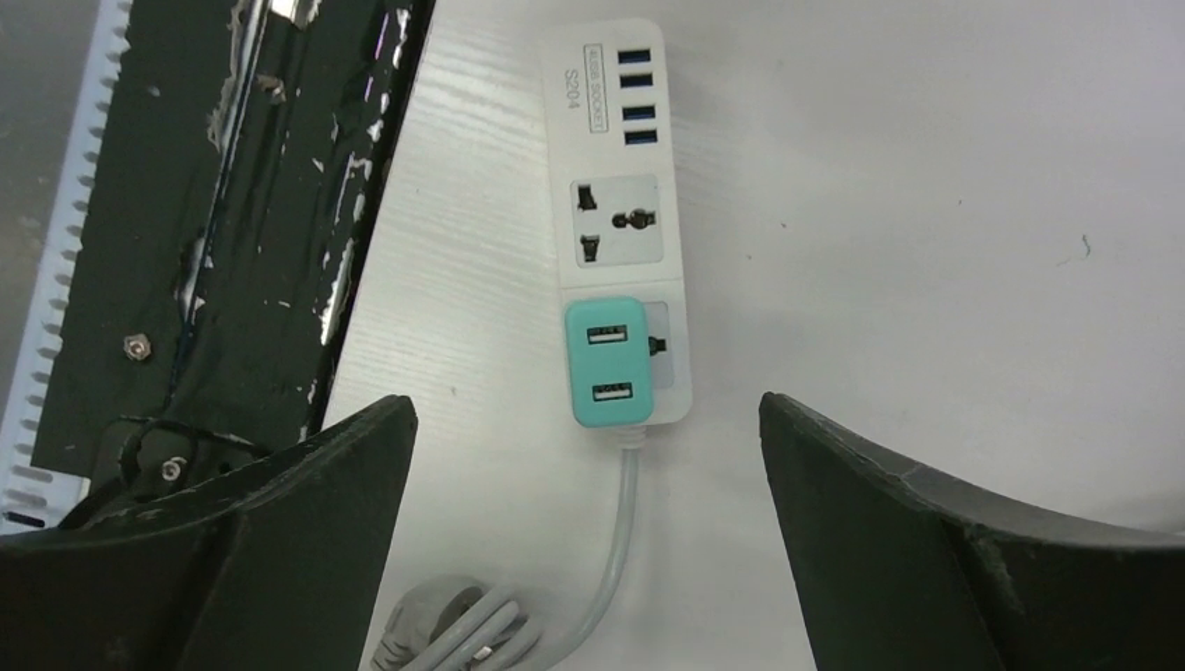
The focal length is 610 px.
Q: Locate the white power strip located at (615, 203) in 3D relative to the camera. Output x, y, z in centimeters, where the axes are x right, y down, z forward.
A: (1.0, -5.2, 23.3)
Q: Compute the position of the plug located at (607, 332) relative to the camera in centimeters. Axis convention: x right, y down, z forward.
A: (0.6, -0.2, 18.9)
